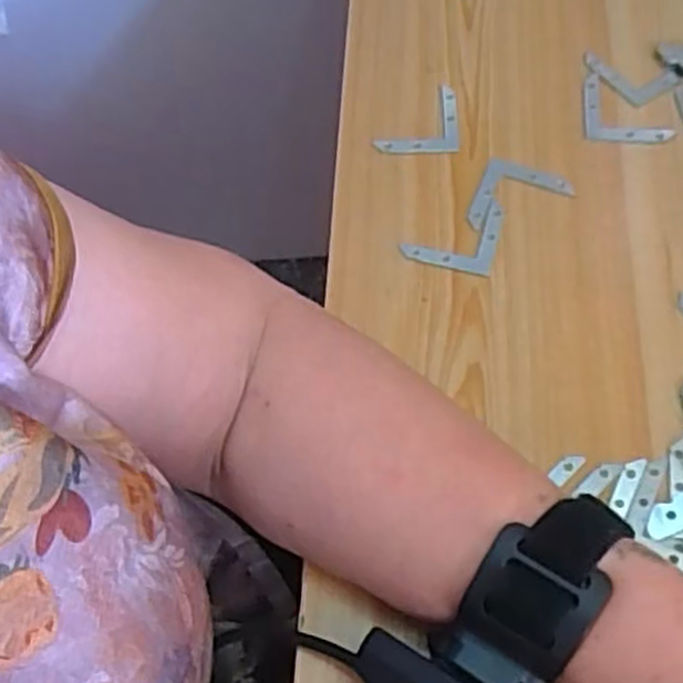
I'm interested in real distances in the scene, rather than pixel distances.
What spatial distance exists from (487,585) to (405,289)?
0.544 ft

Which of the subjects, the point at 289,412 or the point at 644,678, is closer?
the point at 644,678

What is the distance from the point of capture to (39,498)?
18.9cm

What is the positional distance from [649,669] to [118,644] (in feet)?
0.48

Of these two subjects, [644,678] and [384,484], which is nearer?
[644,678]

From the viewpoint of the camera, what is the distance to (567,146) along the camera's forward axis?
434 mm

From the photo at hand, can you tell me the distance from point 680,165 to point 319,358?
233 millimetres

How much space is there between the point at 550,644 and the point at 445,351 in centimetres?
15.5

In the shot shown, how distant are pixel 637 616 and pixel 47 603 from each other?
0.16m

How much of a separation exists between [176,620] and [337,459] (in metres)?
0.09

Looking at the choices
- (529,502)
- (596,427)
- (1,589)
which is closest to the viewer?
(1,589)

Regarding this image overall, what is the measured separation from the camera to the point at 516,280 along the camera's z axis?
15.58 inches

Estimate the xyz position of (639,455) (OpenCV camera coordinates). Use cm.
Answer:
(12.0, 4.6, 35.0)

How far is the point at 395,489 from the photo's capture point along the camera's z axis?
0.911 feet

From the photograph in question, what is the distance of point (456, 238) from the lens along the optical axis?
1.331 ft

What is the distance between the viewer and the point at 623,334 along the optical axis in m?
0.38

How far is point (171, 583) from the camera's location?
216 millimetres

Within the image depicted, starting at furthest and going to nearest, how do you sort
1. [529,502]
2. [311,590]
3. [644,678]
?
[311,590] → [529,502] → [644,678]

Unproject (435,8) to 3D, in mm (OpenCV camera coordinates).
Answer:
(52, -187, 490)

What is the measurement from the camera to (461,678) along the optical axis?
0.27m

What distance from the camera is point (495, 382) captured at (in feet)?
1.22

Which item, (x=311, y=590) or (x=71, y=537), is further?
(x=311, y=590)

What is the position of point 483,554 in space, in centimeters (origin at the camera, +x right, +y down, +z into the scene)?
(4.4, 6.7, 26.7)
